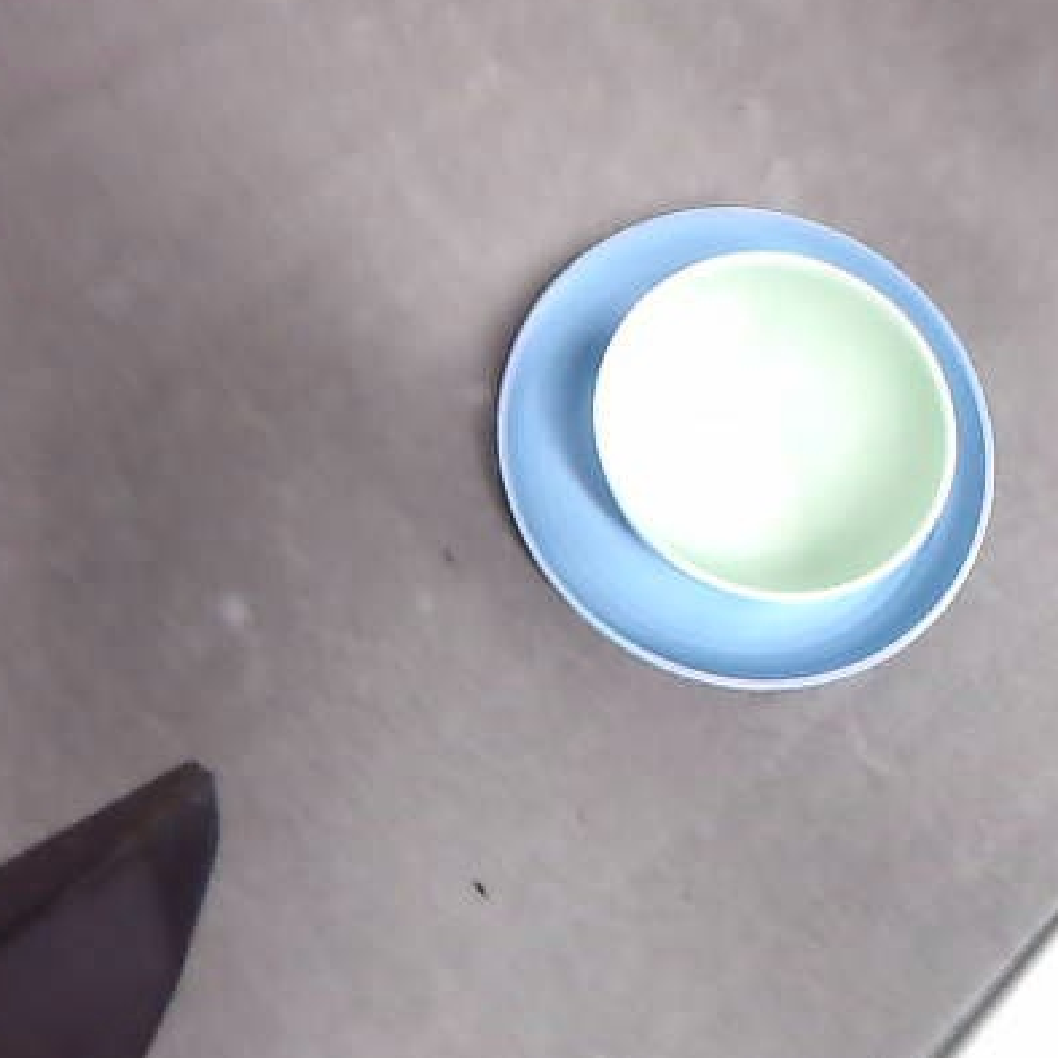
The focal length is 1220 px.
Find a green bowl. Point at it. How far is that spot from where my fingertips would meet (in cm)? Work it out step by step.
Where the fingertips would meet: at (682, 791), depth ~ 12.3 cm
Green bowl: at (774, 422), depth ~ 50.5 cm
Forward = object depth - fingertip depth = 50.5 - 12.3 = 38.2 cm
Right of the fingertips ~ 4.1 cm
Down from the fingertips ~ -6.1 cm
Total distance = sqrt(forward**2 + right**2 + down**2) = sqrt(38.2**2 + 4.1**2 + (-6.1)**2) = 38.9 cm
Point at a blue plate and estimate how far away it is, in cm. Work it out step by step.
Position in the image: (691, 629)
Edges: (566, 268), (925, 627)
Span in the image = sqrt((925 - 566)**2 + (627 - 268)**2) = 508 px
Real span ~ 20.4 cm
Depth = focal length * real span / span in the image = 1220 * 20.4 / 508 = 49.0 cm
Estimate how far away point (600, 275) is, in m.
0.503
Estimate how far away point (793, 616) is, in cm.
48.3
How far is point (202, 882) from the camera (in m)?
0.121
